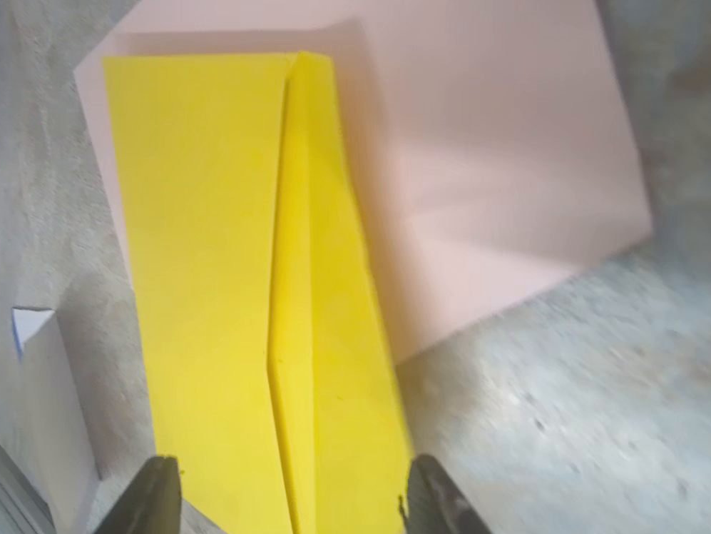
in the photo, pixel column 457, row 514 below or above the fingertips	Below.
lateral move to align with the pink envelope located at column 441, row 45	Right 40 millimetres.
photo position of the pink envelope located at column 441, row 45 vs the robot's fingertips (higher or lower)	Higher.
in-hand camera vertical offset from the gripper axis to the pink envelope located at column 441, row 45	Up 65 millimetres.
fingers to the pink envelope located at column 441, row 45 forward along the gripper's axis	71 millimetres.
